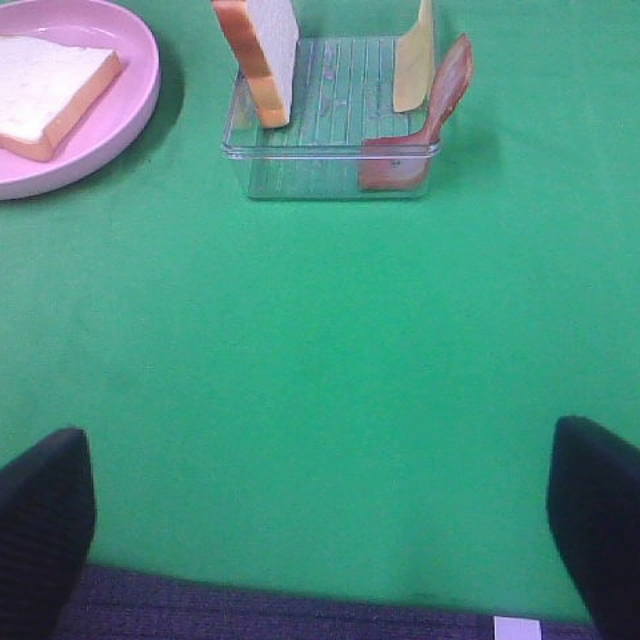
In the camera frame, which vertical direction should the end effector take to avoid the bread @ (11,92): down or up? down
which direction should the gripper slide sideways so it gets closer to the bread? left
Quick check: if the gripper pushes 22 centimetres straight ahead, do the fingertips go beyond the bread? nope
